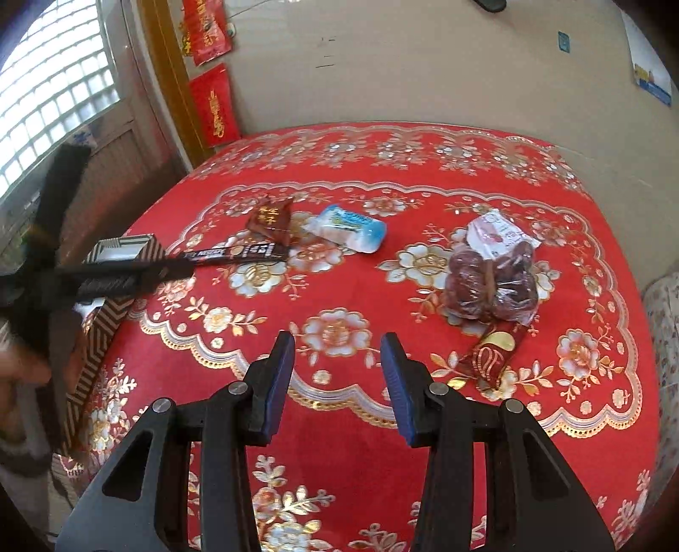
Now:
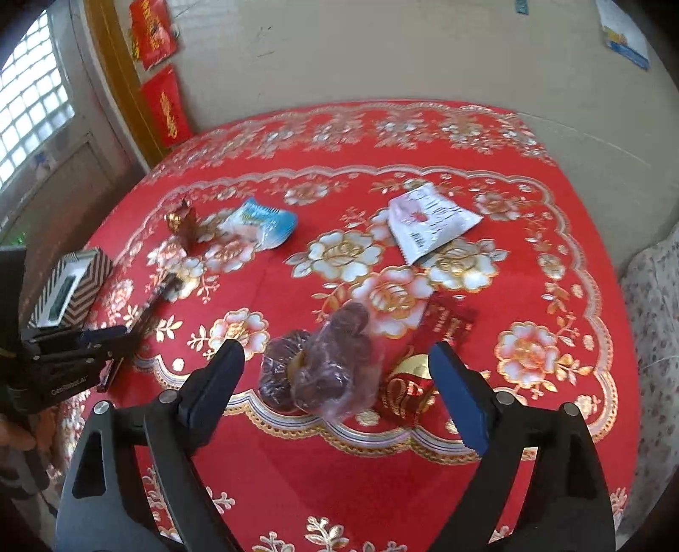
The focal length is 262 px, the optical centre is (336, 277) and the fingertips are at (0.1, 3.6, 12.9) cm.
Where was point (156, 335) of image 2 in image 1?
[232, 329]
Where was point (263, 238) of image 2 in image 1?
[360, 243]
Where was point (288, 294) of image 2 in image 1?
[385, 297]
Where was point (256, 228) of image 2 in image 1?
[350, 233]
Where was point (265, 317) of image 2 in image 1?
[365, 317]
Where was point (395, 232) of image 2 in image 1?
[476, 249]
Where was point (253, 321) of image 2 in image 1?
[352, 320]
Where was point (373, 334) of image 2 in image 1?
[466, 335]
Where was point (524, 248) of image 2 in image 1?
[571, 270]
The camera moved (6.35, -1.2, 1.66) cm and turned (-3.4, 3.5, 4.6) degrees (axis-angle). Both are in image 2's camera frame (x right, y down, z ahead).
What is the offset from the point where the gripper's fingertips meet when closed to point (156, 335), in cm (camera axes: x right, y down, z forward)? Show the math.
Same point in image 1: (232, 329)
Lens distortion: too large to triangulate
Estimated depth: about 19.2 cm
Right of the camera: about -16.3 cm
Down from the camera: about 5.2 cm
Offset = (right, down, depth) - fingertips = (-16.3, 5.2, 19.2) - (0.1, 3.6, 12.9) = (-16.4, 1.6, 6.3) cm
Between the fingers? no
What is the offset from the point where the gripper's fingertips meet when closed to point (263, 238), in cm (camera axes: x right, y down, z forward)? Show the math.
Same point in image 1: (360, 243)
Lens distortion: small
Without the rotation = (360, 243) rotated by (3.4, -3.5, -4.6) degrees = (341, 226)
Parallax in x = 341 - 263 = 78 px
Pixels from centre = 341 - 336 = 5 px
Depth = (focal length * move right - pixels from centre * move ahead) / parallax = (262 * 6.35 - 5 * 1.66) / 78 = (1663.7 - 8.3) / 78 = 1655.4 / 78 = 21.2 cm
Right of the camera: about -6.1 cm
Down from the camera: about -3.2 cm
Offset = (right, down, depth) - fingertips = (-6.1, -3.2, 21.2) - (0.1, 3.6, 12.9) = (-6.2, -6.8, 8.3) cm
Between the fingers? no
